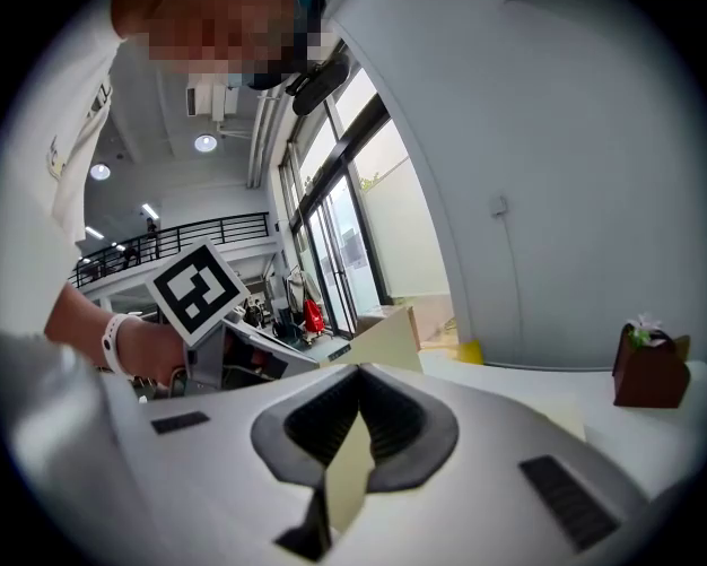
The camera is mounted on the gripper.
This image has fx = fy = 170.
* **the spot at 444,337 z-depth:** 1.45 metres
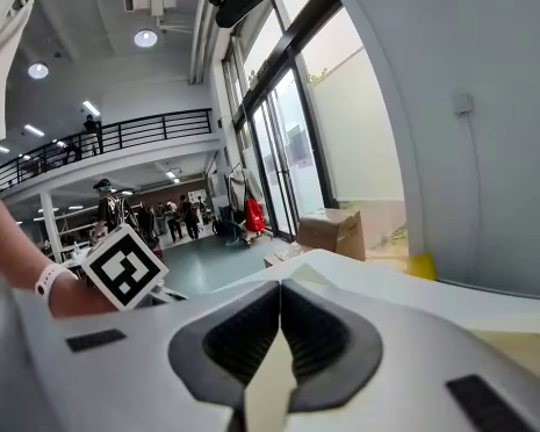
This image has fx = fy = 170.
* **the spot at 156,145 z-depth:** 3.93 metres
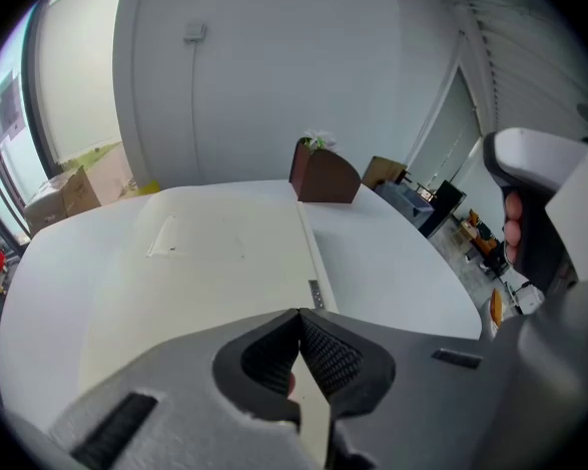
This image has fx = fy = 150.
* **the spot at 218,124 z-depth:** 0.60 metres
